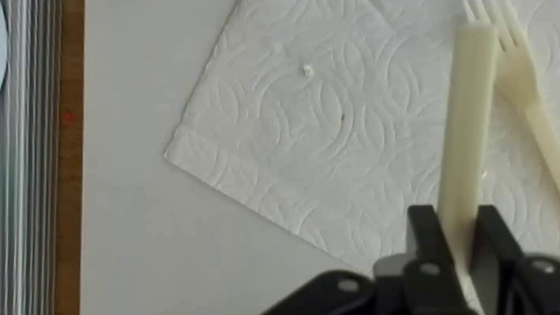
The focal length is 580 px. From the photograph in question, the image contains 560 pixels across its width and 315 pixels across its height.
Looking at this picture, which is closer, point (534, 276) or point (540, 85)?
point (534, 276)

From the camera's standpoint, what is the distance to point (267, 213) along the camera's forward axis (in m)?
0.327

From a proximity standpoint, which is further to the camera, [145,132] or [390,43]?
[145,132]

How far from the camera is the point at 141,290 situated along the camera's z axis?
1.163 ft

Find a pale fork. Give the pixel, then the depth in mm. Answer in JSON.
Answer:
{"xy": [554, 159], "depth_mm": 281}

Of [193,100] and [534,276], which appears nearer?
[534,276]

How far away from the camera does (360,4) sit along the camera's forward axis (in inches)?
11.87

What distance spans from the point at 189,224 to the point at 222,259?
2.7cm

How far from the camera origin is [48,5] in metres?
0.401

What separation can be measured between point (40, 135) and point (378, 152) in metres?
0.237

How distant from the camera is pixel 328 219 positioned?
318mm

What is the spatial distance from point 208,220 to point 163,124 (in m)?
0.060

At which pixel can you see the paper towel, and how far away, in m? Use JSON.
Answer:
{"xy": [332, 149], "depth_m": 0.313}

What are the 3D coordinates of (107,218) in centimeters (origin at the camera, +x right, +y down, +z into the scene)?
(-10.0, 3.6, 35.6)

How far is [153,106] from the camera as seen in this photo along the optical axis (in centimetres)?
34.0

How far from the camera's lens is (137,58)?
34.0cm

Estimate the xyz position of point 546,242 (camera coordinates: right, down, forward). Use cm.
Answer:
(13.9, 4.5, 28.8)

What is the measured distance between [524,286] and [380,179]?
19.2 centimetres

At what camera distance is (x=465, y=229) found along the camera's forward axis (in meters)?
0.155
